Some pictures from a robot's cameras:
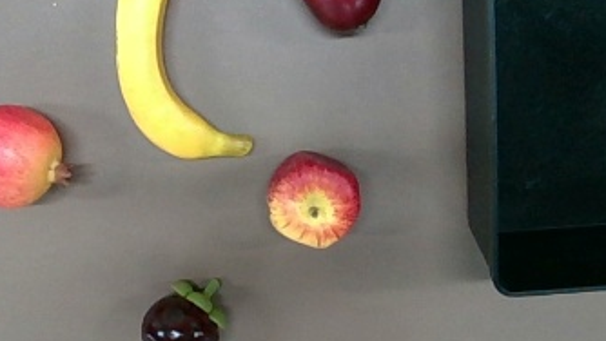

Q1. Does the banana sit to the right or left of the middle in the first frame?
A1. Left.

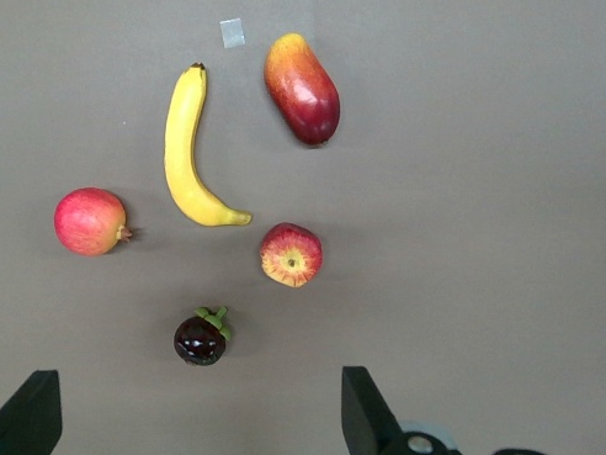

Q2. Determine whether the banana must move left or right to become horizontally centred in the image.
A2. Right.

